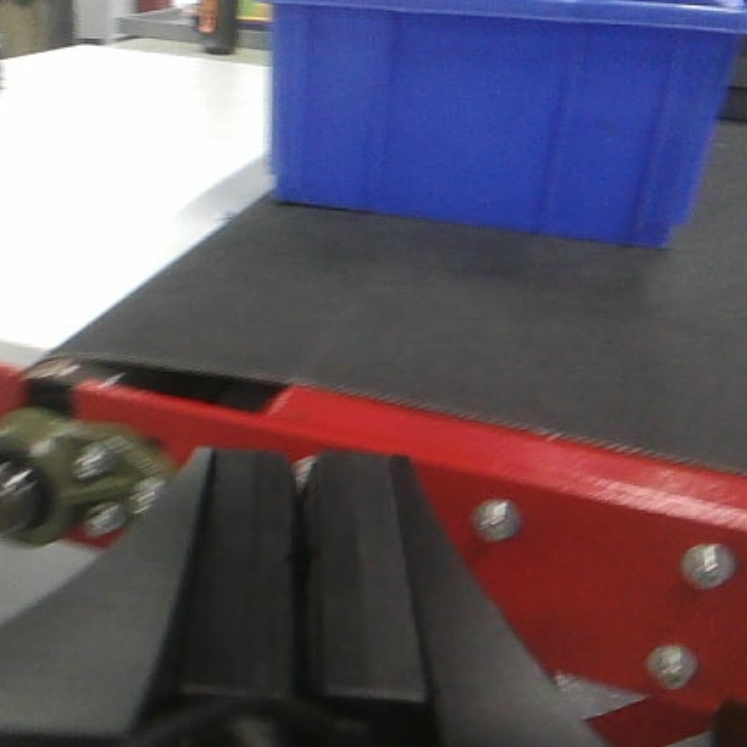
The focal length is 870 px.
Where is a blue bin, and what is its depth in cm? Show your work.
Location: (521, 100)
Opposite edges: (273, 83), (716, 117)
Size in pixels = sqrt((716 - 273)^2 + (117 - 83)^2) = 444 px
True size: about 31.4 cm
Distance from the camera = focal length * true size / size in pixels = 870 * 31.4 / 444 = 61.5 cm
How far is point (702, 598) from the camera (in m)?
0.348
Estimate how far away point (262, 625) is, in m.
0.086
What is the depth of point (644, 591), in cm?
35.5
